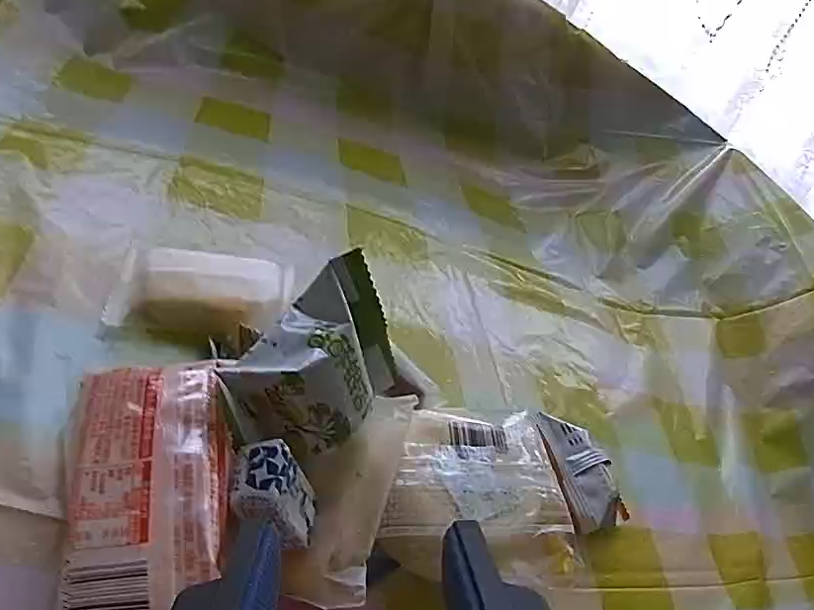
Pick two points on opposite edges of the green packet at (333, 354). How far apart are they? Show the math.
Physical size ≈ 5.8 cm
Edge pixels: (246, 440), (381, 308)
Size in the image = sqrt((381 - 246)^2 + (440 - 308)^2) = 189 px
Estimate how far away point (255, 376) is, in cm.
16.7
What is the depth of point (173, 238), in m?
0.300
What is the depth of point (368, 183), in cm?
42.9
